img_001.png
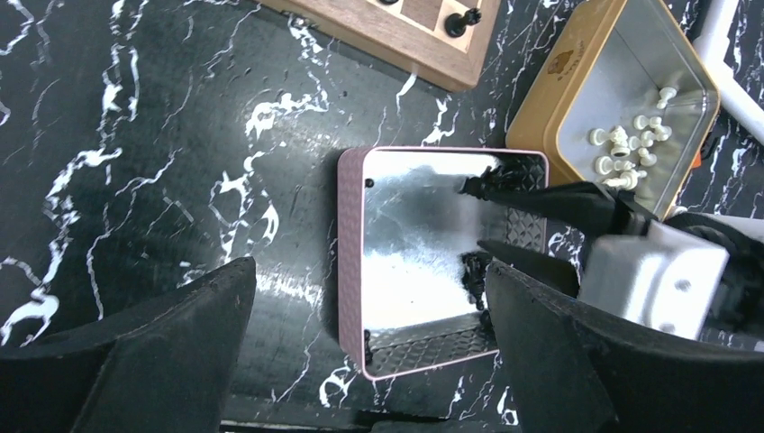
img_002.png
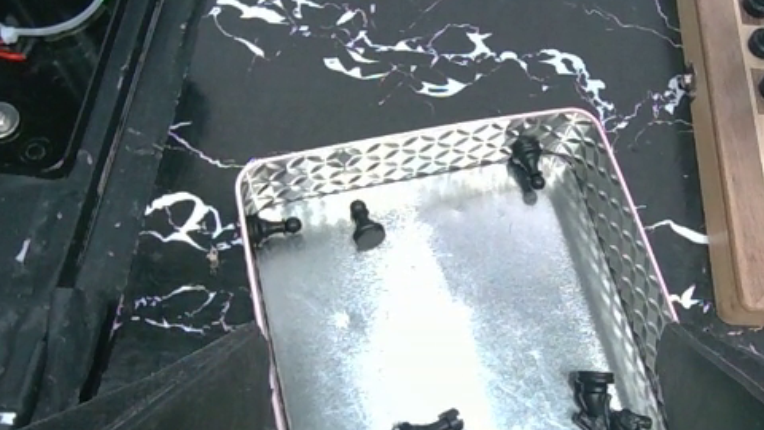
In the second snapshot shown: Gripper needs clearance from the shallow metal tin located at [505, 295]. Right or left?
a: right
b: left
b: left
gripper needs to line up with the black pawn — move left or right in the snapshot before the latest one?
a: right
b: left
a: right
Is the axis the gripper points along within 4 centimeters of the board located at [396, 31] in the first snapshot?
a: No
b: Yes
b: Yes
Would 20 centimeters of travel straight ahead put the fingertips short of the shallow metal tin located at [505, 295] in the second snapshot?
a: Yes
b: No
b: No
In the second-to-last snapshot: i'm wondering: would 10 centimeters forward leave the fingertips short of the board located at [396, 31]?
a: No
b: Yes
b: Yes
